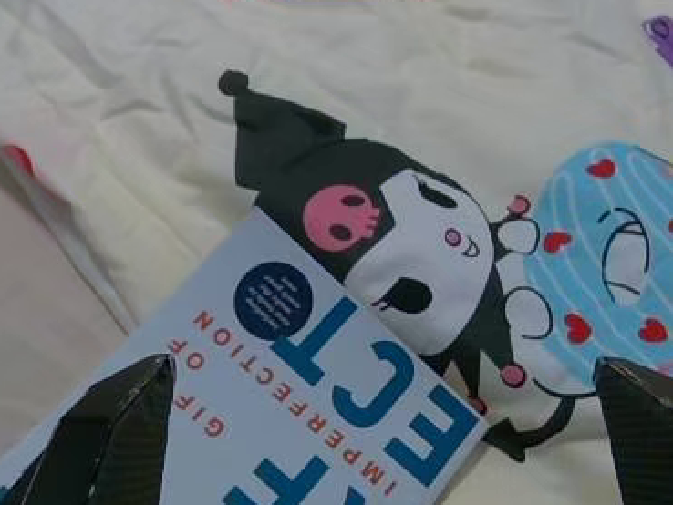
(1) Depth estimate for pixel (225, 493), please. I need it in cm.
Solution: 28.5 cm
(2) What's the distance to pixel (81, 212) from the camera position? I need it in cm.
Solution: 38.3 cm
(3) How far back from the lens is pixel (35, 135)? I need it in cm.
Solution: 41.1 cm
(4) Distance, pixel (367, 267) to pixel (225, 493)? I need it in cm.
Solution: 11.8 cm
(5) Please report the distance between the lens and pixel (507, 221). I need it in cm.
Solution: 35.5 cm
